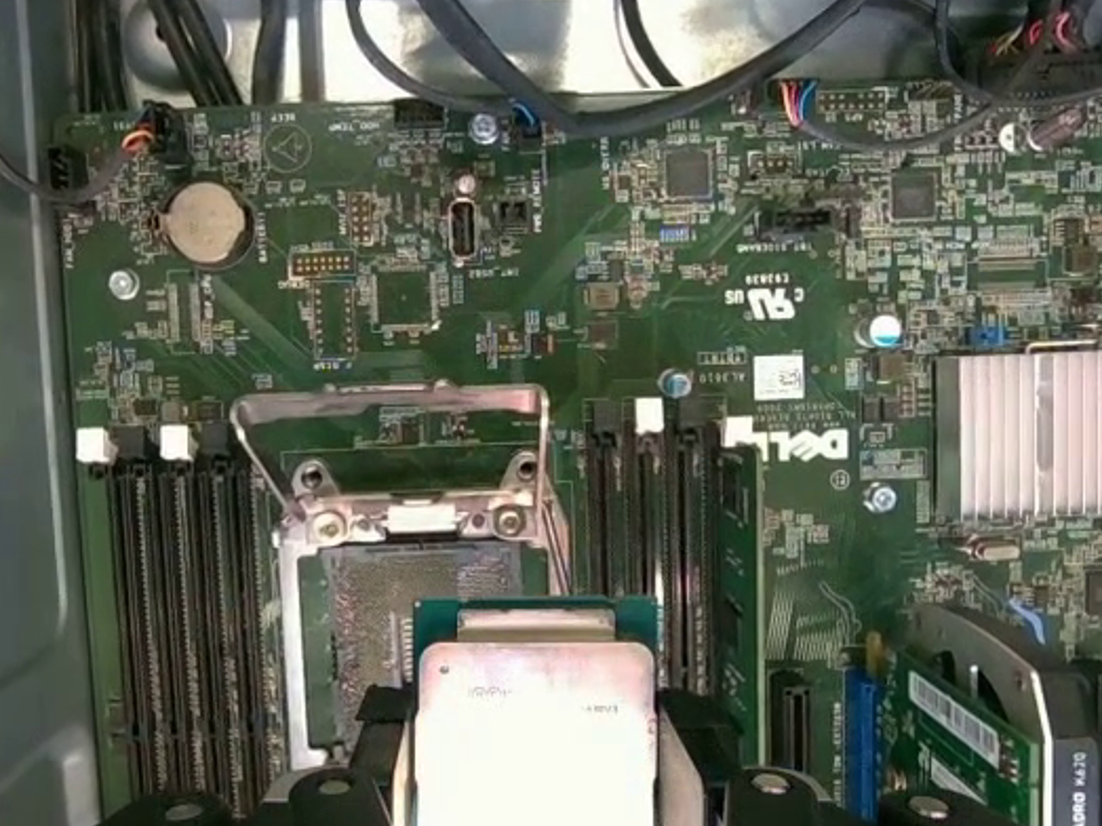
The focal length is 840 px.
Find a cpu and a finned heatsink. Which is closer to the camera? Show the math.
Cpu: pixel (534, 759), depth ≈ 14.4 cm
Finned heatsink: pixel (1033, 437), depth ≈ 21.2 cm
Depths: 14.4 < 21.2
Closer to the camera: cpu
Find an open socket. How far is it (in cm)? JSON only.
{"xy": [369, 612], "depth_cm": 21.9}
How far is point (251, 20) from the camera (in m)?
0.230
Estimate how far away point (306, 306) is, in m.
0.219
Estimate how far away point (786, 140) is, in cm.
21.6
